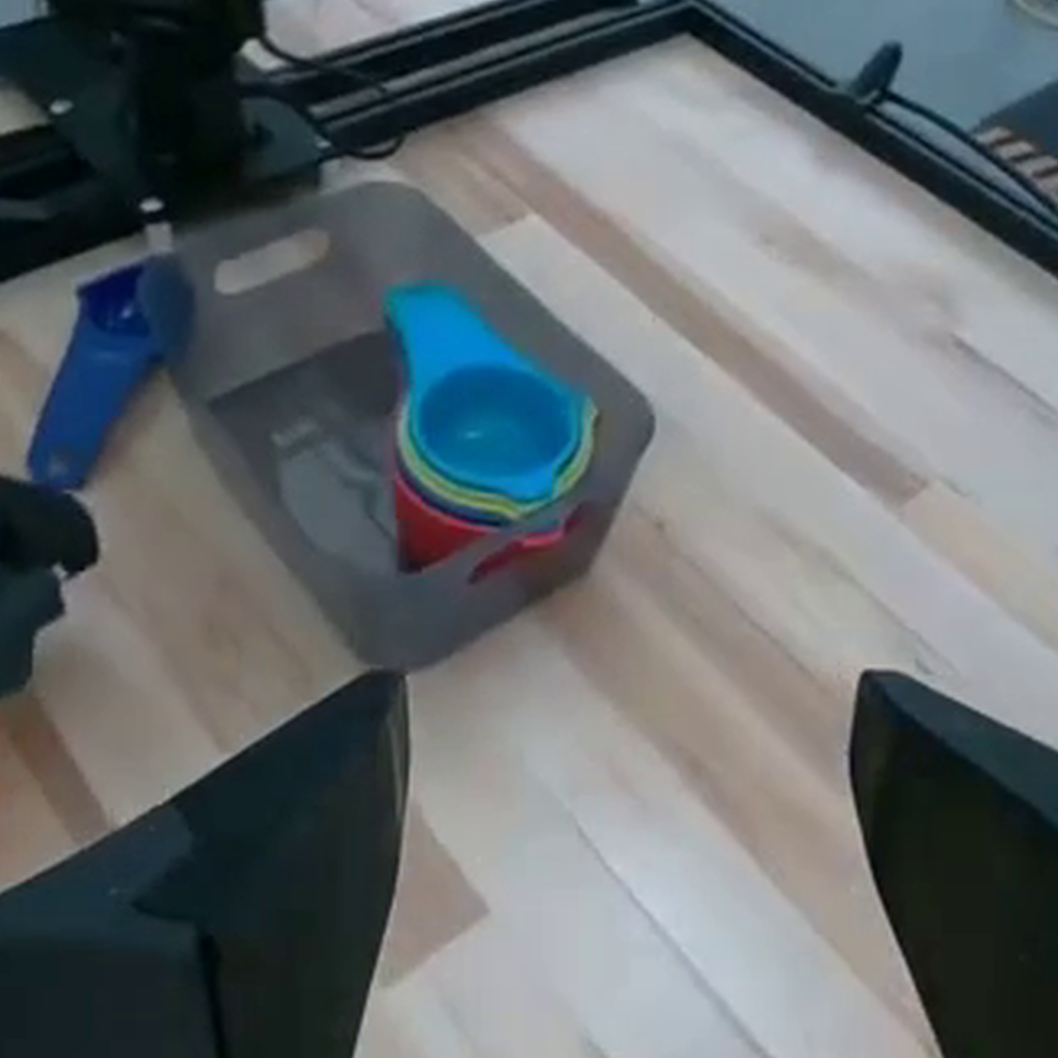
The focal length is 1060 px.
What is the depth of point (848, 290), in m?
0.599
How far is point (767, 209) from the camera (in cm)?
63.6
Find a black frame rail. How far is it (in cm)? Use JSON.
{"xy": [442, 66], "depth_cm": 67.9}
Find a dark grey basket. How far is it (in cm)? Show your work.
Location: (283, 365)
Edge pixels: (253, 212), (551, 590)
Apparent span = sqrt((551 - 253)^2 + (590 - 212)^2) = 481 px
True span ≈ 21.9 cm
Depth = focal length * true span / apparent span = 1060 * 21.9 / 481 = 48.3 cm
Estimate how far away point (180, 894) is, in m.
0.061
